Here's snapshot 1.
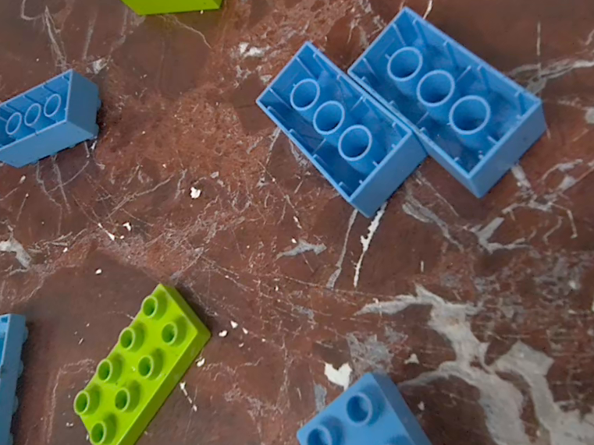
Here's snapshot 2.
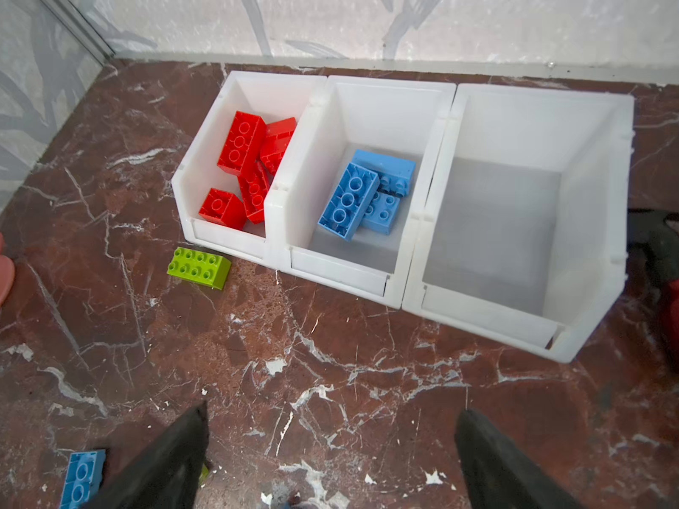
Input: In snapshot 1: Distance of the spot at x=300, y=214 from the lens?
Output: 22.0 cm.
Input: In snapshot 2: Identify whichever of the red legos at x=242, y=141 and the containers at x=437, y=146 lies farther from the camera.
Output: The red legos.
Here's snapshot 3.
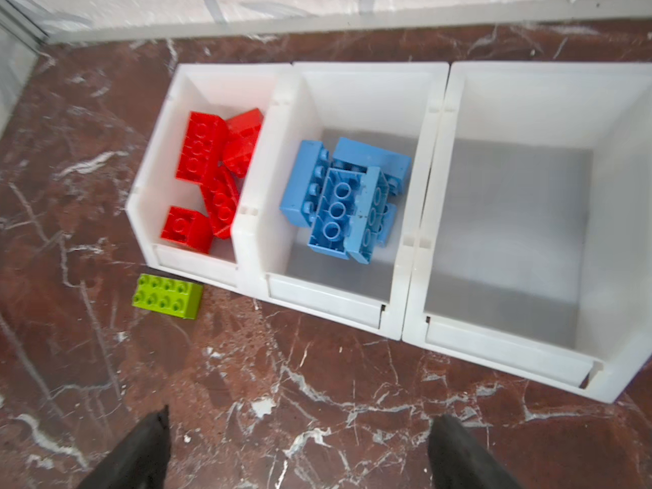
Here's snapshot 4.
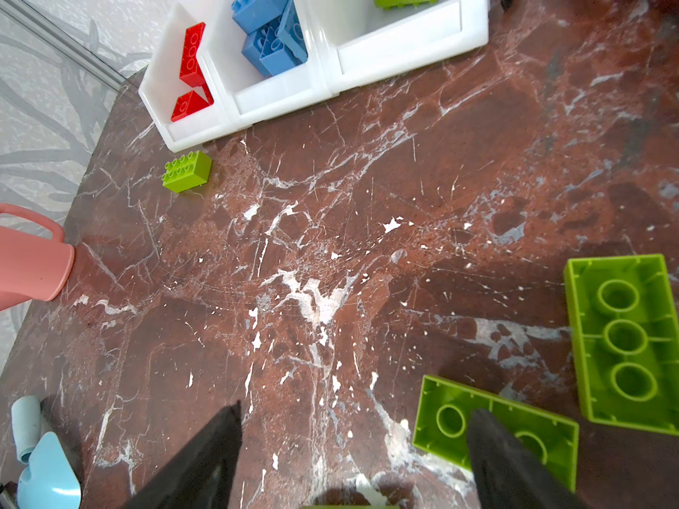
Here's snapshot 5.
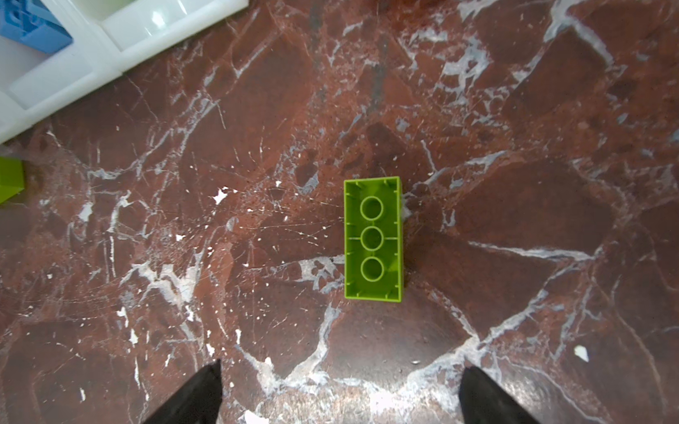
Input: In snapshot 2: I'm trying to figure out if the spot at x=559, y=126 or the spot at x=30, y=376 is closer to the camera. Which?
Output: The spot at x=559, y=126.
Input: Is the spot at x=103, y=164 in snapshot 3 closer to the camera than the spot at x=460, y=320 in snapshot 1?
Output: No.
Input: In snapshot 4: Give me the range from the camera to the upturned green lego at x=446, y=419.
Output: 13.9 cm.
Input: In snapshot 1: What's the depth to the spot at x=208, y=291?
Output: 23.1 cm.
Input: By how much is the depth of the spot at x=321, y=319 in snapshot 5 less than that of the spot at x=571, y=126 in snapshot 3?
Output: 7.8 cm.
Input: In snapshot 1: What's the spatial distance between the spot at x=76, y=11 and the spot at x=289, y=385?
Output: 27.8 cm.
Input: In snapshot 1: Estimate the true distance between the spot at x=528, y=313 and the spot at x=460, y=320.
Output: 2.1 cm.
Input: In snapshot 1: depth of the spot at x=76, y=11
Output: 34.6 cm.
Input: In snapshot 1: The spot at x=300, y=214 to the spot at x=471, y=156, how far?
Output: 7.3 cm.
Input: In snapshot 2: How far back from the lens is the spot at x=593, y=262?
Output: 19.3 cm.
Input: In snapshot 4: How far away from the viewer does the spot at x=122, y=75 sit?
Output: 72.2 cm.
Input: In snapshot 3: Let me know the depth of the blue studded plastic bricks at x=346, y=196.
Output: 27.2 cm.
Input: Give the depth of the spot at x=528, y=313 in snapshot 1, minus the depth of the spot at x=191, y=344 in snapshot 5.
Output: -4.7 cm.
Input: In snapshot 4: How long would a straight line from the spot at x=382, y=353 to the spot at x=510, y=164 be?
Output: 13.9 cm.
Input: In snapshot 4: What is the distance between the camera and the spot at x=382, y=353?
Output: 18.4 cm.
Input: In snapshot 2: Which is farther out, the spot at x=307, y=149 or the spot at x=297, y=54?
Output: The spot at x=297, y=54.
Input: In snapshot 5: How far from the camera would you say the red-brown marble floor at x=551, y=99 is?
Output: 15.4 cm.
